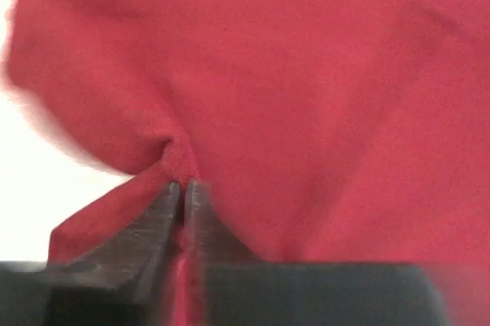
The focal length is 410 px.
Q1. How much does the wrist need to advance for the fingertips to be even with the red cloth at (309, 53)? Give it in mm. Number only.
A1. 108

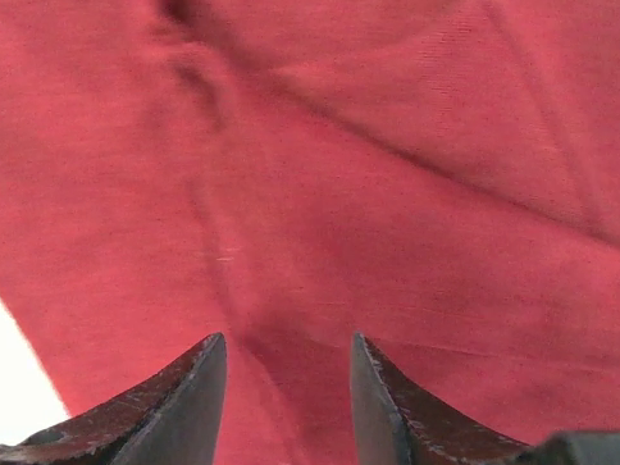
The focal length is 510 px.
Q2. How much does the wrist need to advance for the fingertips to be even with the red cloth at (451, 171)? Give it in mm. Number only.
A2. 31

